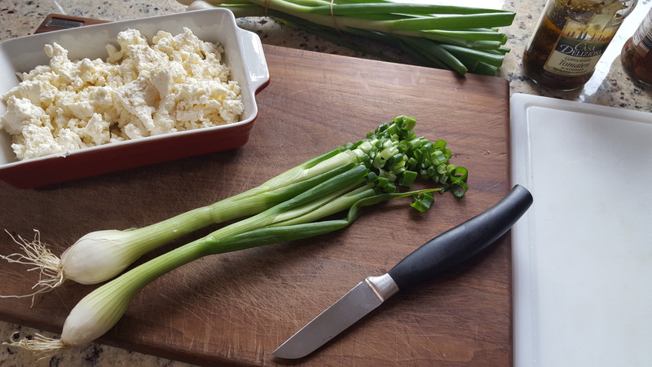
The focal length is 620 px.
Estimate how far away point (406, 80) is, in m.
0.51
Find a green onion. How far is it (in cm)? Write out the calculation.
Pixel: (144, 273)
Opposite edges: (11, 345), (428, 192)
Span in the image = sqrt((428 - 11)^2 + (345 - 192)^2) = 444 px
Real span: about 27.2 cm
Distance from the camera = focal length * real span / span in the image = 620 * 27.2 / 444 = 38.0 cm
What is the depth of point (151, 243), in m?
0.40
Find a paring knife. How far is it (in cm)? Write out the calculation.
Pixel: (411, 273)
Opposite edges: (277, 356), (531, 197)
Span in the image = sqrt((531 - 277)^2 + (356 - 197)^2) = 300 px
Real span: about 18.9 cm
Distance from the camera = focal length * real span / span in the image = 620 * 18.9 / 300 = 39.1 cm
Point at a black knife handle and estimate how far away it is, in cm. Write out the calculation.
Pixel: (461, 240)
Opposite edges: (394, 281), (531, 196)
Span in the image = sqrt((531 - 394)^2 + (281 - 196)^2) = 161 px
Real span: about 10.4 cm
Distance from the camera = focal length * real span / span in the image = 620 * 10.4 / 161 = 40.0 cm
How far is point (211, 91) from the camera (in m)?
0.43
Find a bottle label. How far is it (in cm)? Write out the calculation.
Pixel: (579, 49)
Opposite edges: (548, 71), (616, 27)
Span in the image = sqrt((616 - 548)^2 + (71 - 27)^2) = 81 px
Real span: about 6.2 cm
Distance from the camera = focal length * real span / span in the image = 620 * 6.2 / 81 = 47.5 cm
